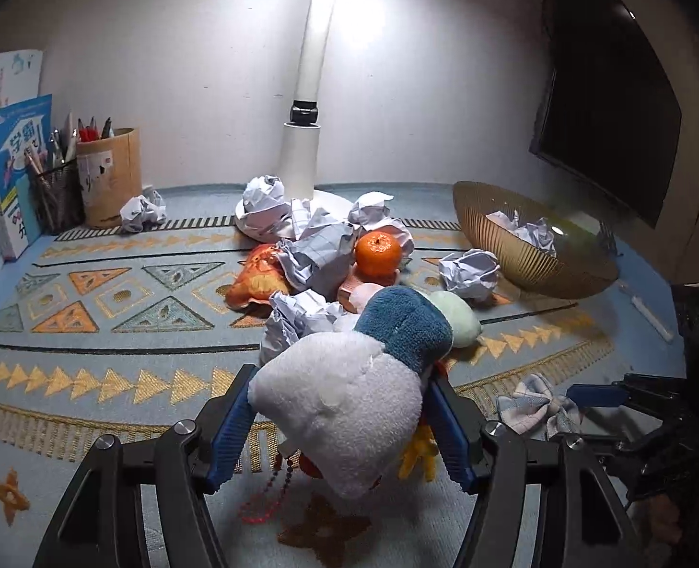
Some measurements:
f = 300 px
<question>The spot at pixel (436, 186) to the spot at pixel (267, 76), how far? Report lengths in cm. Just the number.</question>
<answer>33.6</answer>
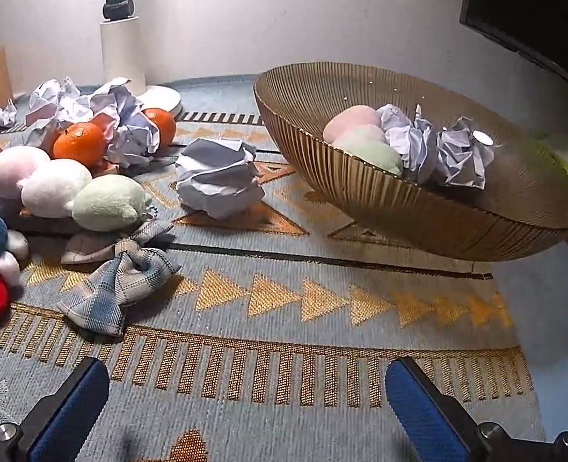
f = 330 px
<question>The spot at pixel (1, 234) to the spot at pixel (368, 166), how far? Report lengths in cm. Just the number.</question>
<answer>19.8</answer>
